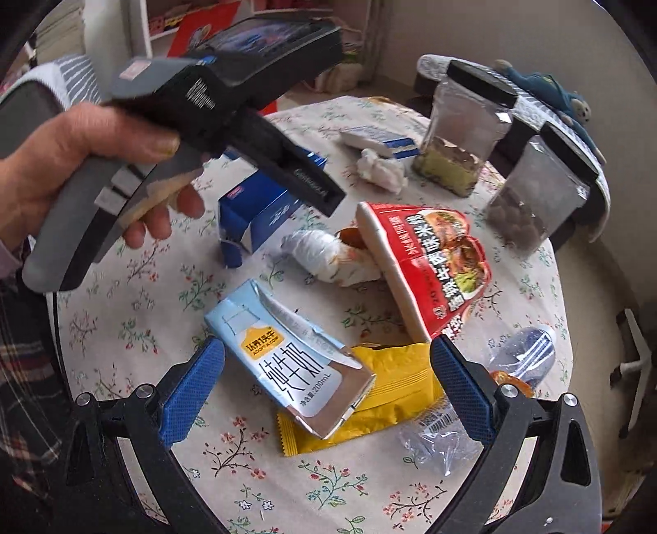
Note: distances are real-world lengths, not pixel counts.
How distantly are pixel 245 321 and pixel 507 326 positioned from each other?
257mm

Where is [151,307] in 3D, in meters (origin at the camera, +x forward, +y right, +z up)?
(0.198, -0.171, -0.037)

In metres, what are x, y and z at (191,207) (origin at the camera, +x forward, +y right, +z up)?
(0.129, -0.080, 0.036)

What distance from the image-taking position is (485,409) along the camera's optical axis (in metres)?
0.060

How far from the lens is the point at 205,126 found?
0.080 meters

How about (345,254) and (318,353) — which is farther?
(345,254)

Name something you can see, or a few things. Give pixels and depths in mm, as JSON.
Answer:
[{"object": "milk carton", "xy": [287, 362], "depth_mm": 156}, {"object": "yellow wrapper", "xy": [386, 394], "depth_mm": 160}]

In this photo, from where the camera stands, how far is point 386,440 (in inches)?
6.45

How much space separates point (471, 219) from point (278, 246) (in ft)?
0.785

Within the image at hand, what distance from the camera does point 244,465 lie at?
5.67 inches

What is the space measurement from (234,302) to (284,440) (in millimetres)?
109

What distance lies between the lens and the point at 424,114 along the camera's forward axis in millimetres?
519

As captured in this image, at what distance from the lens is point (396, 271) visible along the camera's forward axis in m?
0.182

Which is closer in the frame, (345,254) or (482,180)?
(345,254)

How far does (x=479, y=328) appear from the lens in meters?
0.216

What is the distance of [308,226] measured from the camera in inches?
10.10

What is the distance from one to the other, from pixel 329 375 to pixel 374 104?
18.40 inches

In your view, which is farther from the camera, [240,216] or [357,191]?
[357,191]
